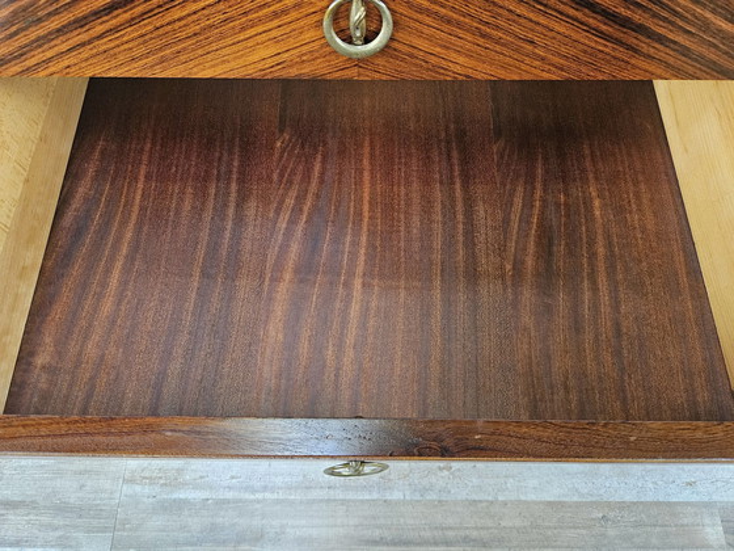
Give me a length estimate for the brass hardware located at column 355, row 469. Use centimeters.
5 centimeters.
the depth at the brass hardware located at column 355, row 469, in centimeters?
98 centimeters.
